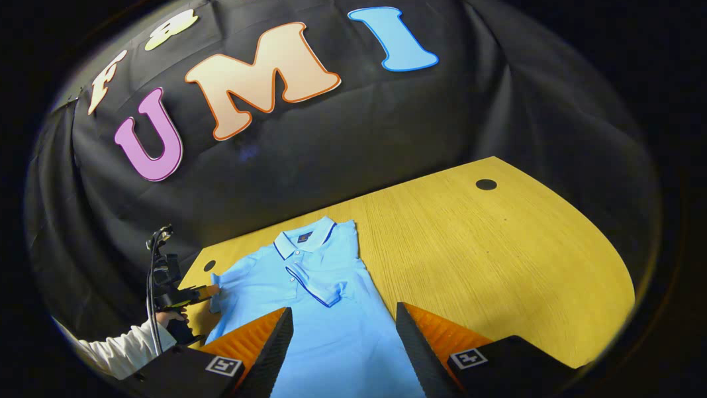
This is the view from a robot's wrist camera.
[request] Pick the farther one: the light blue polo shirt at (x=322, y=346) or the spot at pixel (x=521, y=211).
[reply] The spot at pixel (x=521, y=211).
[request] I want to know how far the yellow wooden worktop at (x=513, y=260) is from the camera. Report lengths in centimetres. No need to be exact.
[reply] 25cm.
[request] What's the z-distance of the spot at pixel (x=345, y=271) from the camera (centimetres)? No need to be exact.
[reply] 35cm.
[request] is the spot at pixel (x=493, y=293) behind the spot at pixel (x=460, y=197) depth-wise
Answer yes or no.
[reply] No.
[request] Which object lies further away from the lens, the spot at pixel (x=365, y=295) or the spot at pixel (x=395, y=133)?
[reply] The spot at pixel (x=395, y=133).
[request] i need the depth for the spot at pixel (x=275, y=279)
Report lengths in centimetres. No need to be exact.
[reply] 40cm.
